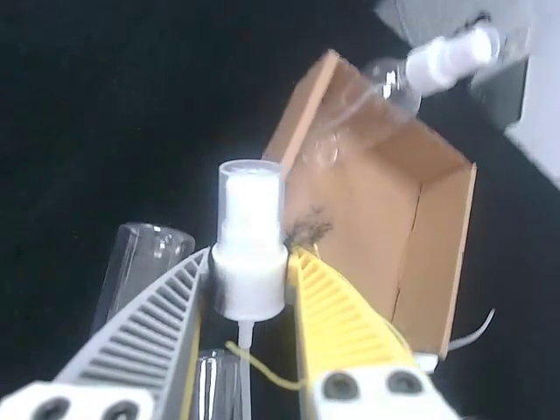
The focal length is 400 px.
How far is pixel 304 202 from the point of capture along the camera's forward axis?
30.2 cm

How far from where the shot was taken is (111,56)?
0.877 ft

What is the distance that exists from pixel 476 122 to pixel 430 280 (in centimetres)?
22.7

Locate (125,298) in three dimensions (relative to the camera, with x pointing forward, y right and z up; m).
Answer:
(0.205, -0.074, -0.048)

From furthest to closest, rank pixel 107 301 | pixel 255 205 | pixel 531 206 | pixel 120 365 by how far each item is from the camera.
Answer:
1. pixel 531 206
2. pixel 107 301
3. pixel 255 205
4. pixel 120 365

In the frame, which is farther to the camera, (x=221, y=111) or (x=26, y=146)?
(x=221, y=111)

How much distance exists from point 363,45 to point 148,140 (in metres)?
0.243

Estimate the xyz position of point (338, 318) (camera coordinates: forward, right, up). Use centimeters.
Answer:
(9.9, 1.7, -2.8)

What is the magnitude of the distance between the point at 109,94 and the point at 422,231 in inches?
10.49

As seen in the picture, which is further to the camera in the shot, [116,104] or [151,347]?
[116,104]

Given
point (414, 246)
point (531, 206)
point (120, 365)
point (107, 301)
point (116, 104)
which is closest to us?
point (120, 365)

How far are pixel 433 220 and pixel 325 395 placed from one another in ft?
0.959

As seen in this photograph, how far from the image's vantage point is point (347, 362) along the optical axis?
0.086 metres

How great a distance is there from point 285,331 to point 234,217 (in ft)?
0.563

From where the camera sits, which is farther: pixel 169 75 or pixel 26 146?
pixel 169 75

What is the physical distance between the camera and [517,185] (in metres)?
0.444

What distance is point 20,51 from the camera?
24.2cm

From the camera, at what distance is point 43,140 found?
23.3 cm

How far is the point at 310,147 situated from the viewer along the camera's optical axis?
311 mm

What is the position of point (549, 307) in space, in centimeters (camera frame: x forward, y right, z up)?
(41.2, 29.1, -10.5)

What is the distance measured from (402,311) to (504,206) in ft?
0.657

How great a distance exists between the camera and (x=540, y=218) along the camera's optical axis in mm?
448

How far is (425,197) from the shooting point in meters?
0.357
